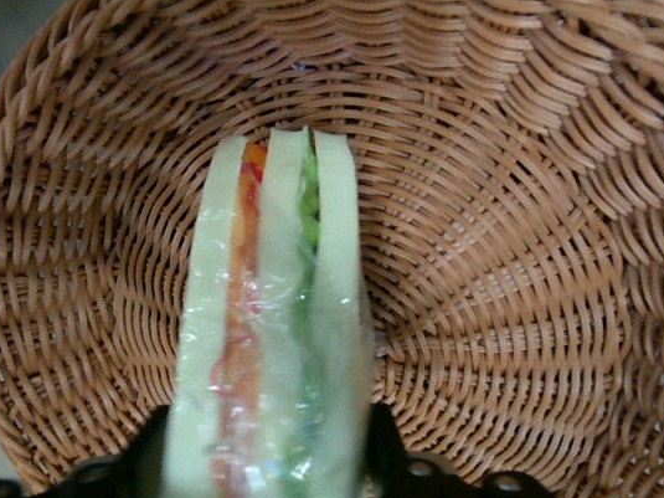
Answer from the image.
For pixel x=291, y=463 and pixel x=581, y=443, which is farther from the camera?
pixel x=581, y=443
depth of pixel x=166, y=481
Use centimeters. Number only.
11.5
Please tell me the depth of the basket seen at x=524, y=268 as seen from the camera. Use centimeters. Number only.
17.6
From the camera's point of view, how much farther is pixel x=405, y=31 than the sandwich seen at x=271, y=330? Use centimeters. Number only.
2.6
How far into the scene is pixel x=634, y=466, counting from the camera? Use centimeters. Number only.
17.3
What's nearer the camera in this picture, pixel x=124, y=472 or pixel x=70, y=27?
pixel x=124, y=472
